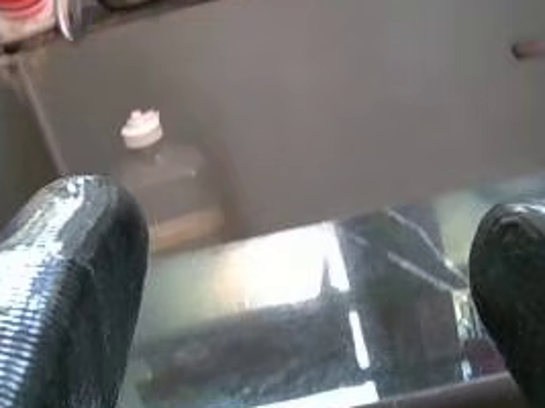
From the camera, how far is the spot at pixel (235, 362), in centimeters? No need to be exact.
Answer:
17 cm
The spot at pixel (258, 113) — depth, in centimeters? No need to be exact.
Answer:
63 cm
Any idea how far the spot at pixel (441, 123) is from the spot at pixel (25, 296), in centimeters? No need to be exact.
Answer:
59 cm
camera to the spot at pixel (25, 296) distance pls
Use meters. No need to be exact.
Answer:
0.07 m
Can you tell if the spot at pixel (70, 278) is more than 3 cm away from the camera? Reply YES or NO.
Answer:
YES
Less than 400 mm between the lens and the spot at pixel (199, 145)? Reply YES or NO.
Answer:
NO
